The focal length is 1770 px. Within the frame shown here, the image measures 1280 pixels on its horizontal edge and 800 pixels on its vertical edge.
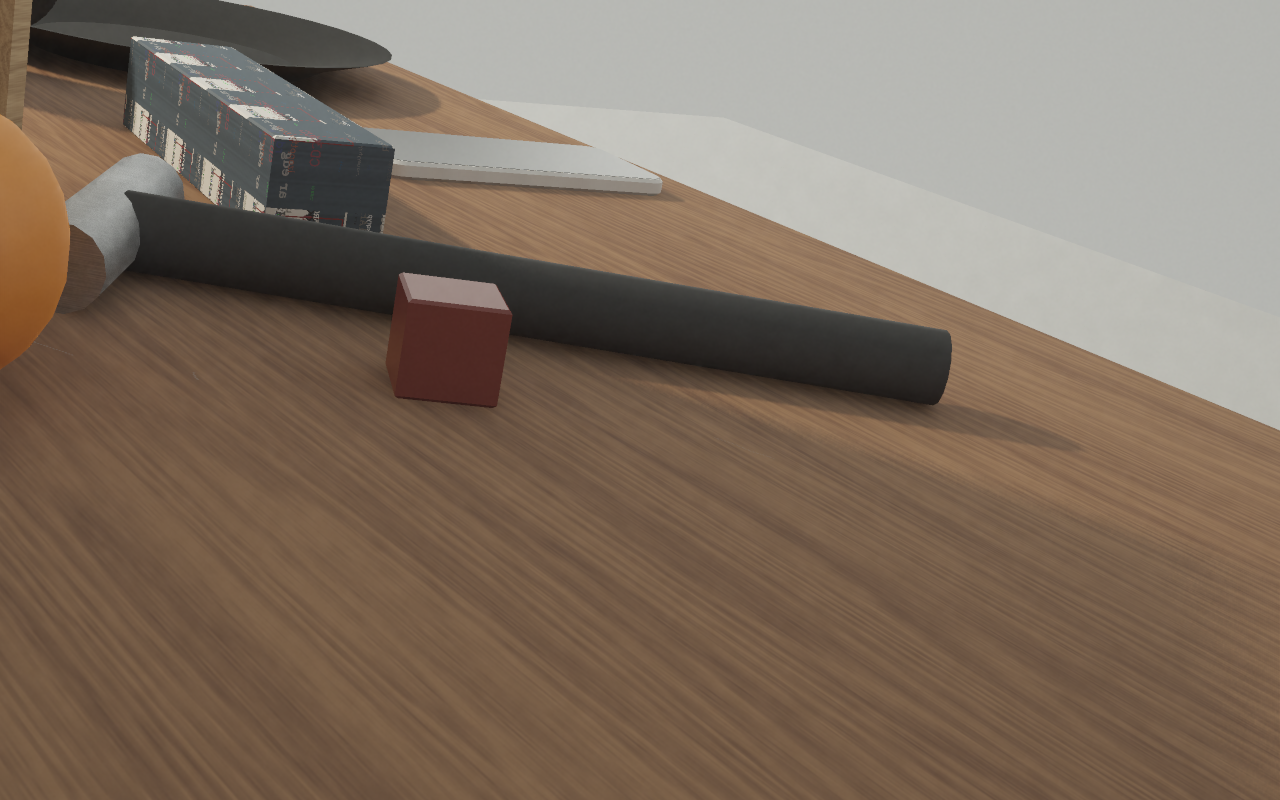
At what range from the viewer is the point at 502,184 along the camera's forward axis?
0.797m

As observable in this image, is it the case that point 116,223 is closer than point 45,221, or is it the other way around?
point 45,221

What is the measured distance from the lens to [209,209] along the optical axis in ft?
1.798

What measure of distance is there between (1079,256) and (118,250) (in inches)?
203.75

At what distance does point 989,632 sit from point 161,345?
0.791 ft

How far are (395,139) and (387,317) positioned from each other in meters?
0.270

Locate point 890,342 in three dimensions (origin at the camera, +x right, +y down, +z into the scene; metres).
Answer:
(0.080, -0.018, 0.565)

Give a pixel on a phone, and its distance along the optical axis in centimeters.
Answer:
(513, 163), 81.0 centimeters

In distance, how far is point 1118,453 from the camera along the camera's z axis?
56.9cm

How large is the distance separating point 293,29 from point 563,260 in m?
0.443

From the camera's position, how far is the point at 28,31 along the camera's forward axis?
606 mm

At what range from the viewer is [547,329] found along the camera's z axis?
1.828 feet

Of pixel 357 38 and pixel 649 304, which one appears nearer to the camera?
pixel 649 304

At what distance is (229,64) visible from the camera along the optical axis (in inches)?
28.86

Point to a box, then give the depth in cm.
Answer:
(254, 136), 62.3 cm

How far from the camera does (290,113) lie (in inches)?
25.66

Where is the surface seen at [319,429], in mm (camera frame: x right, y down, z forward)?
(-82, 8, 453)

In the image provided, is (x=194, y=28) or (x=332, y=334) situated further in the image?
(x=194, y=28)

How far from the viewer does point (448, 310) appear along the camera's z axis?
0.481 meters
